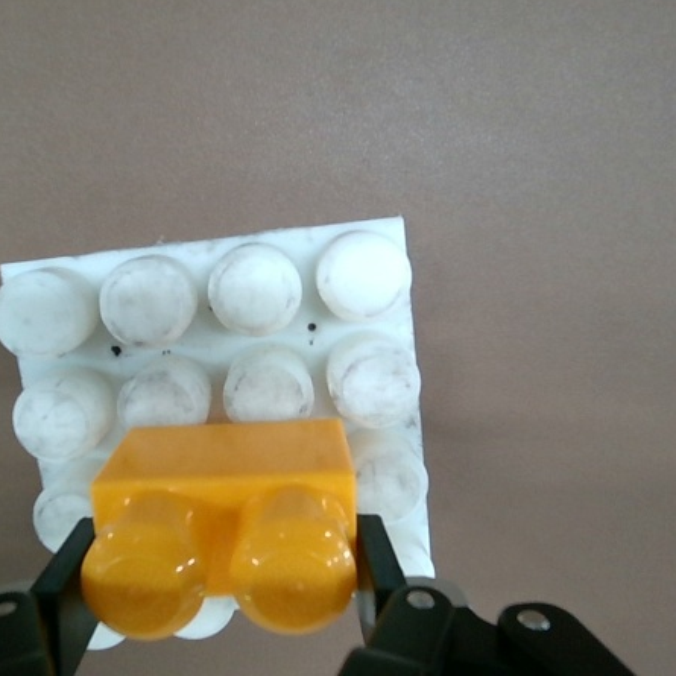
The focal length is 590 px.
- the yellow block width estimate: 5.8 centimeters.
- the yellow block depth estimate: 13.8 centimeters.
